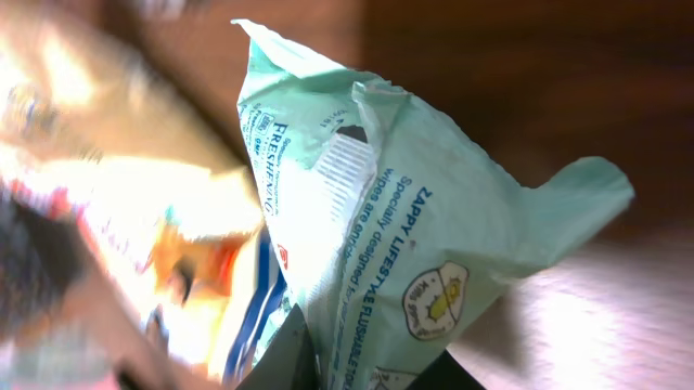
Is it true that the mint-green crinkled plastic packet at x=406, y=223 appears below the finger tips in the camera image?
No.
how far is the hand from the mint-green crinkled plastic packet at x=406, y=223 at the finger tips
40 mm from the fingertips.
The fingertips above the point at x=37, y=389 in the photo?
Yes.
